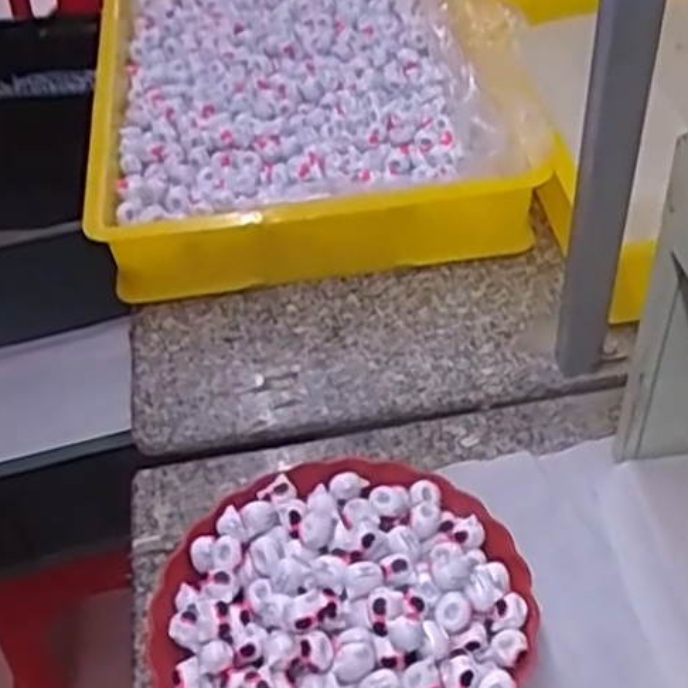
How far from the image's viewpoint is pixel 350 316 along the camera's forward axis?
33.49 inches

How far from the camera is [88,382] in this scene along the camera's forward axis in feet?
4.05

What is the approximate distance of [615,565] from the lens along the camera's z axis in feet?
2.10

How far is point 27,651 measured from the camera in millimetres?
1108

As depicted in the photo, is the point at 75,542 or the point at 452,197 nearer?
the point at 452,197

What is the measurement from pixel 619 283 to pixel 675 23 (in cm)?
51.9

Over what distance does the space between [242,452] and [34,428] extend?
568mm

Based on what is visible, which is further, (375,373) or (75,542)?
(75,542)

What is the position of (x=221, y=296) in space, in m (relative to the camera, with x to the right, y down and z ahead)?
(-0.114, -0.043, 0.875)

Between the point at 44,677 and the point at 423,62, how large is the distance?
872 millimetres

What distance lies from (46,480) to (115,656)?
0.35 metres

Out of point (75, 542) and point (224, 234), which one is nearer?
point (224, 234)

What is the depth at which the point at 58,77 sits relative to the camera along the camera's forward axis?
8.286 feet

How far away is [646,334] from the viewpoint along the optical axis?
603 millimetres

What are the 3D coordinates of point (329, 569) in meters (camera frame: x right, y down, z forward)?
(-0.010, 0.147, 0.594)

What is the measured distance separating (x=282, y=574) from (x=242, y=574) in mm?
35

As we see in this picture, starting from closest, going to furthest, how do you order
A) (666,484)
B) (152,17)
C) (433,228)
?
1. (666,484)
2. (433,228)
3. (152,17)

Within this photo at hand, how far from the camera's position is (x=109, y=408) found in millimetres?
1240

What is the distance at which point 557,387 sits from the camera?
77.5 centimetres

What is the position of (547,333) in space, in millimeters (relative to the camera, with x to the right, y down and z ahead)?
(178, -9, 811)

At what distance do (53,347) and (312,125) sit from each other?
488mm

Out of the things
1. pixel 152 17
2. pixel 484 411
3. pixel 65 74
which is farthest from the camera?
pixel 65 74

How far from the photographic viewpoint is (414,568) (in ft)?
1.99
